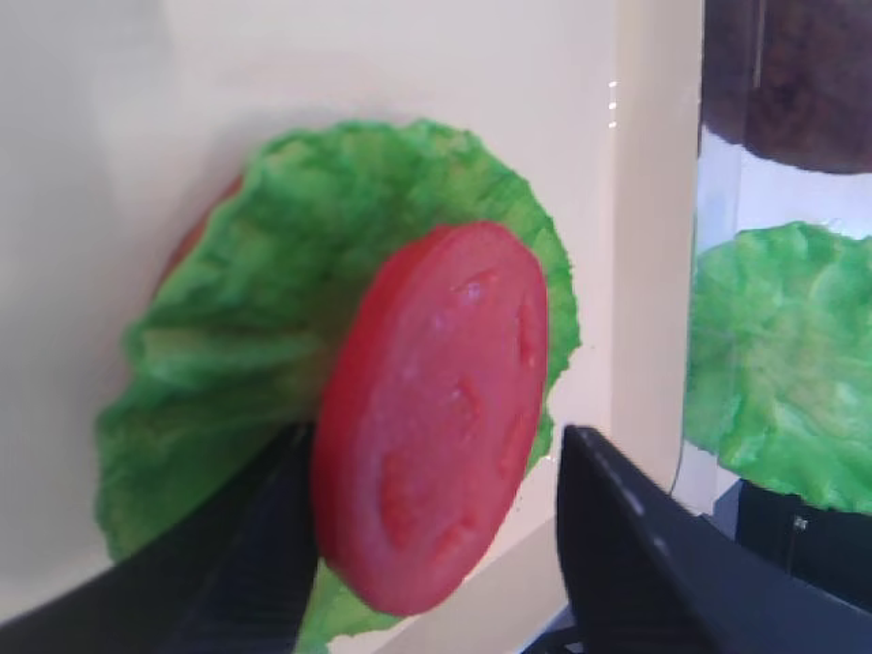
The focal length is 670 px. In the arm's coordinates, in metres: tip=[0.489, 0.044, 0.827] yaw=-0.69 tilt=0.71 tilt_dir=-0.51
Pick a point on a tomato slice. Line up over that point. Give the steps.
Tomato slice: pixel (436, 424)
Spot straight below the gripper: (442, 451)
Error right in the image ≈ -0.001 m
Error up in the image ≈ 0.006 m
Image right, in the arm's axes = (cos(yaw), sin(yaw)) = (cos(-0.69), sin(-0.69)) = (0.771, -0.637)
Image up, in the arm's axes = (-sin(yaw), cos(yaw)) = (0.637, 0.771)
Move = error right · image right + error up · image up = -0.001 · (0.771, -0.637) + 0.006 · (0.637, 0.771) = (0.003, 0.005) m
New position = tip + move = (0.489, 0.044) + (0.003, 0.005) = (0.492, 0.049) m
Distance to move = √(0.003² + 0.005²) = 0.006 m
Lined up before moving (within 0.02 m)? 0.006 < 0.02, so yes
